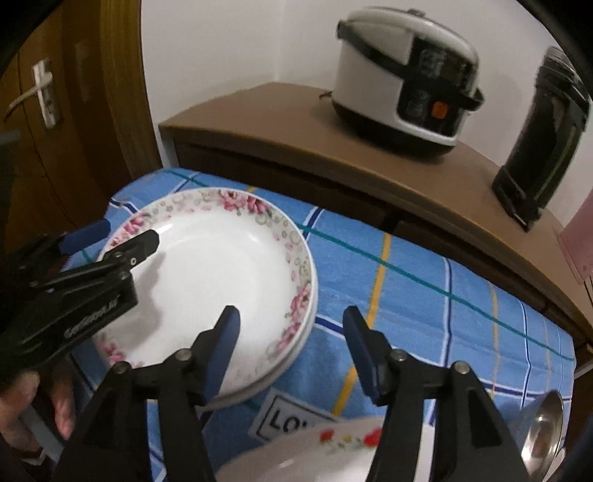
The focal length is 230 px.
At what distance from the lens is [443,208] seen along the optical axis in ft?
0.661

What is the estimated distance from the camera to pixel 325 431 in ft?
0.320

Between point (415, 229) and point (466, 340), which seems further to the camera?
point (415, 229)

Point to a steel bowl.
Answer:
[542,434]

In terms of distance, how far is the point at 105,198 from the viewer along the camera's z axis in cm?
39.7

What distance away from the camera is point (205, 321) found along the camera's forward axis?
0.521 feet

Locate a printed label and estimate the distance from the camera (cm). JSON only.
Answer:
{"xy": [288, 419], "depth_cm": 12.1}

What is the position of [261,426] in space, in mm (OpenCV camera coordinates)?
(-19, 113, 116)

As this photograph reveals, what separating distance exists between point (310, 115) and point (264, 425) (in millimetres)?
388

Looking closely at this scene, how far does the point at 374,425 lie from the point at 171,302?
0.171 metres

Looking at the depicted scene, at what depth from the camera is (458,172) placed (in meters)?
0.264

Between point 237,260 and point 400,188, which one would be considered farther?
point 400,188

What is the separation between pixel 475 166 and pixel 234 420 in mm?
521

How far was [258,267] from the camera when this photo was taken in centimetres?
18.9

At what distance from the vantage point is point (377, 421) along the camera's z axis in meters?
0.101

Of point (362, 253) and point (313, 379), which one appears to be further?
point (362, 253)

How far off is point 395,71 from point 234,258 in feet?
0.858

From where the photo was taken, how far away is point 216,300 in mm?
170

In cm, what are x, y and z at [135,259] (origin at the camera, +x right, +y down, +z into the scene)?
(-10.4, 0.4, 12.9)

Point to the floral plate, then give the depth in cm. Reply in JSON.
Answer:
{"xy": [222, 274], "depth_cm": 18.4}
